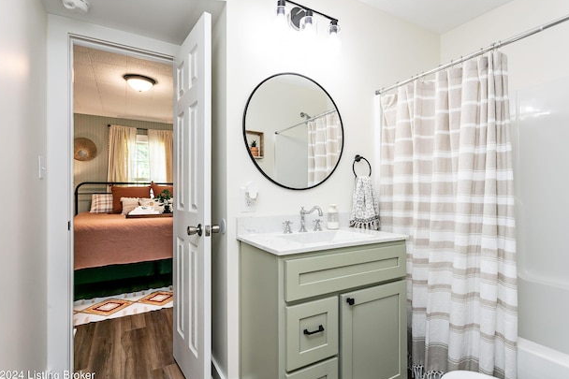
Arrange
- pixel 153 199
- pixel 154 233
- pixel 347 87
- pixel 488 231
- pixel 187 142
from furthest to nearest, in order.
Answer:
pixel 153 199 > pixel 154 233 > pixel 347 87 > pixel 187 142 > pixel 488 231

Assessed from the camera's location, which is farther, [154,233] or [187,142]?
[154,233]

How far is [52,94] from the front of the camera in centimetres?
176

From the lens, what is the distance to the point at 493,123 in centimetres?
149

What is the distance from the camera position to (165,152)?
5939 mm

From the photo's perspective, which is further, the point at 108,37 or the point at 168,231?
the point at 168,231

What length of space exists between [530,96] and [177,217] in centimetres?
243

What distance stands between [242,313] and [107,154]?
527 centimetres

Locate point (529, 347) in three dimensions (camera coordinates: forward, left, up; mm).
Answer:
(1397, -1208, -780)

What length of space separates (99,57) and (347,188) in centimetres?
293

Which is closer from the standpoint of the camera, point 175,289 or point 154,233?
point 175,289

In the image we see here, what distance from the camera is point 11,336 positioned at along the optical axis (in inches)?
42.9

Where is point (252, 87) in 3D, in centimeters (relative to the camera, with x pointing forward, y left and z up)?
(173, 19, 60)

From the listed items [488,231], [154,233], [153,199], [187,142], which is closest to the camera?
[488,231]

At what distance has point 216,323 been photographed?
1776mm

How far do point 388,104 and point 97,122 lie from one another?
554cm

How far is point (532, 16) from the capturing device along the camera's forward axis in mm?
2032

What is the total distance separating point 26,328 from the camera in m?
1.29

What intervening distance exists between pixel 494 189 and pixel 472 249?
0.35 m

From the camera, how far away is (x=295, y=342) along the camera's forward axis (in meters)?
1.24

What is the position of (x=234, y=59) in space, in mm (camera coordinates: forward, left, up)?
(1673, 286, 744)

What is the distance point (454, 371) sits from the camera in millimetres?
1322

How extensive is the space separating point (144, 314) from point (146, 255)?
798 millimetres
